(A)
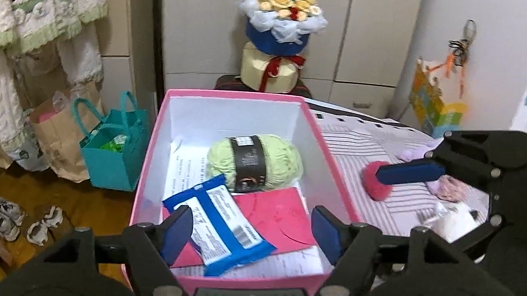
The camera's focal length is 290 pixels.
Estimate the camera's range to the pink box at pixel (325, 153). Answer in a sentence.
That's 0.332 metres.

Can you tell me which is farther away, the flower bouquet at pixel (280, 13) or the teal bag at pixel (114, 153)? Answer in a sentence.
That would be the teal bag.

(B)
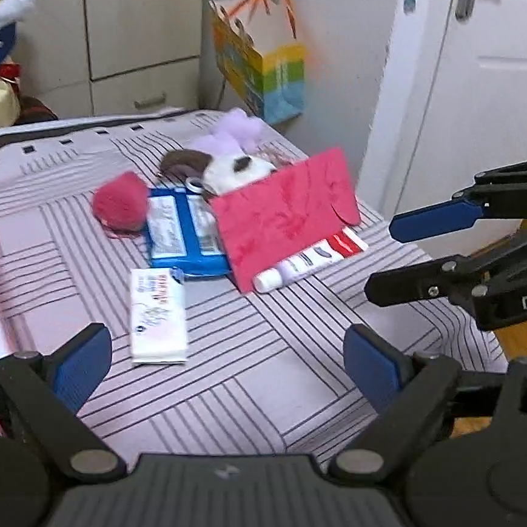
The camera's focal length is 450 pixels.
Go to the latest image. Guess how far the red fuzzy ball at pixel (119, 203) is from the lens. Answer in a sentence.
It's 0.422 metres away.

